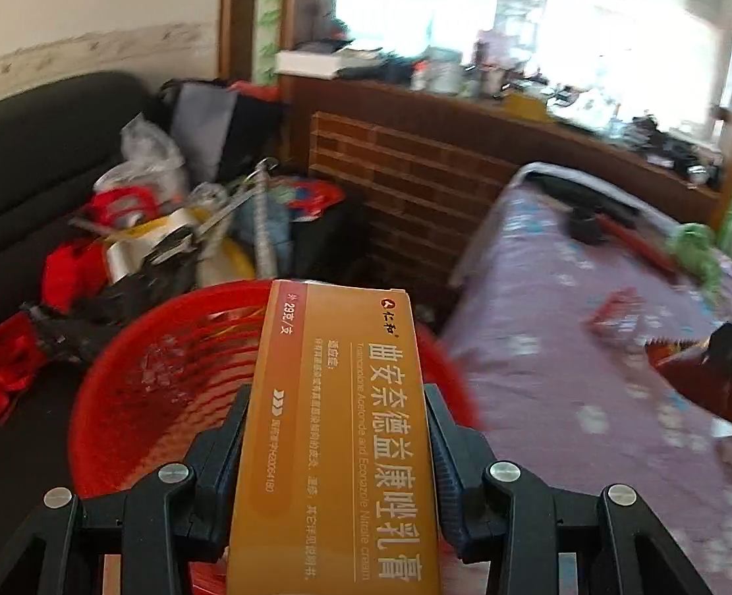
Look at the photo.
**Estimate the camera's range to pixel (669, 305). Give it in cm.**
Roughly 40 centimetres from the viewpoint.

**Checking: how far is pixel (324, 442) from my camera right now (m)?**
Around 0.09 metres.

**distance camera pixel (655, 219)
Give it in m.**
I'd estimate 0.57 metres.

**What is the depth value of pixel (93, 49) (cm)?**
It's roughly 84 centimetres from the lens.

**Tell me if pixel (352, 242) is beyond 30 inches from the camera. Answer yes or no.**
yes

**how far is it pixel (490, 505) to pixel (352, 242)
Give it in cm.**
The distance is about 98 centimetres.

